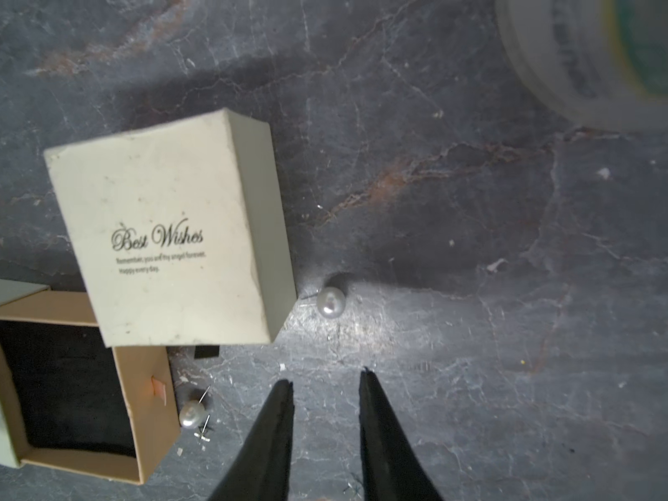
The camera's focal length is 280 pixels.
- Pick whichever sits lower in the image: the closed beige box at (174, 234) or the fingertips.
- the fingertips
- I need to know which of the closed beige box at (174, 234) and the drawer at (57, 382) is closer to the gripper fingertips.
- the closed beige box
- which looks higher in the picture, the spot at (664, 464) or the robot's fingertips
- the robot's fingertips
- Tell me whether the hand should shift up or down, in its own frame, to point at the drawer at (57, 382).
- down
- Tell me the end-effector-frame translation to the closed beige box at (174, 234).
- left: 5.5 cm, up: 4.4 cm and forward: 3.1 cm
